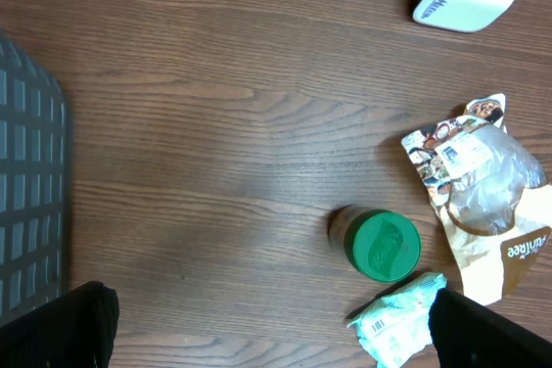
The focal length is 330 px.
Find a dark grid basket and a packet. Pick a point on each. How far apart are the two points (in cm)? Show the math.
Dark grid basket: at (7, 122), depth ≈ 22.2 cm
Packet: at (493, 198), depth ≈ 35.8 cm
Offset in the image plane ≈ 42.3 cm
Depth offset = 35.8 - 22.2 = 13.6 cm
Distance = √(offset in the image plane² + depth offset²) = √(42.3² + 13.6²) = 44.4 cm
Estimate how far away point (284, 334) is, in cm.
38.2
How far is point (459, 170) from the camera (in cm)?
34.2
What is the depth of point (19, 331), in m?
0.064
